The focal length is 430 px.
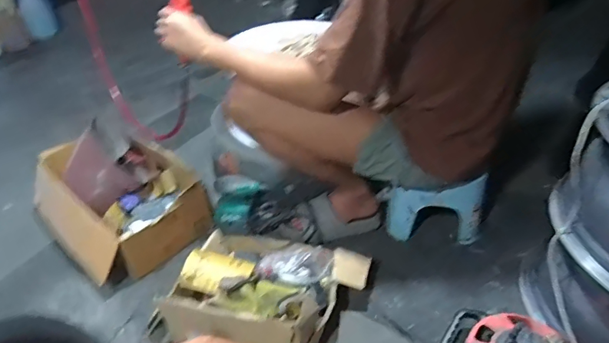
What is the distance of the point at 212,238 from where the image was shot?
1057mm

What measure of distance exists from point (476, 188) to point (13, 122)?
1.849 metres

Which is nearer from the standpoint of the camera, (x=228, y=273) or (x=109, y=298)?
(x=228, y=273)

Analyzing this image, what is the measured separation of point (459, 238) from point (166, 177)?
82.7 cm

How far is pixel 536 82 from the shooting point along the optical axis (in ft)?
4.557

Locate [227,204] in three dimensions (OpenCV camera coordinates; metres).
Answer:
(-0.211, 0.091, 1.181)

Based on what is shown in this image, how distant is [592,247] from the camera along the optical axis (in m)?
0.742

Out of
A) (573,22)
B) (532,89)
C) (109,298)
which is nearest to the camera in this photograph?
(109,298)

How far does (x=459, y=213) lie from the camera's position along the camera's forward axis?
1070mm

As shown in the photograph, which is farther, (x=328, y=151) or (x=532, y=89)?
(x=532, y=89)

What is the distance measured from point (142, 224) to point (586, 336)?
1013mm

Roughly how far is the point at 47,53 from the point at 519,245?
7.937 ft

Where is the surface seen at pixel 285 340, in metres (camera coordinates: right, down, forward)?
(-0.032, 0.292, 0.746)

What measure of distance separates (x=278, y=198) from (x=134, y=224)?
1.249ft

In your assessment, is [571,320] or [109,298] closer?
[571,320]

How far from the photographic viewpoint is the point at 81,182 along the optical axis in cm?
115.7

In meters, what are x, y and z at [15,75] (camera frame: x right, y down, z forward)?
(-1.433, -0.475, 2.148)

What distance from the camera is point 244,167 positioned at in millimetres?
1149

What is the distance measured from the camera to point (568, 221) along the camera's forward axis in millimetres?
783

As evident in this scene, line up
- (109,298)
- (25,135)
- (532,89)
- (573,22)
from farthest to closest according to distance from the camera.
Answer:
(25,135), (532,89), (573,22), (109,298)

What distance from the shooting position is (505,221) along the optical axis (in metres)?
1.106

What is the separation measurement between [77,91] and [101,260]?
1.274 meters

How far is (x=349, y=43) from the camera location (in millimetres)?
771
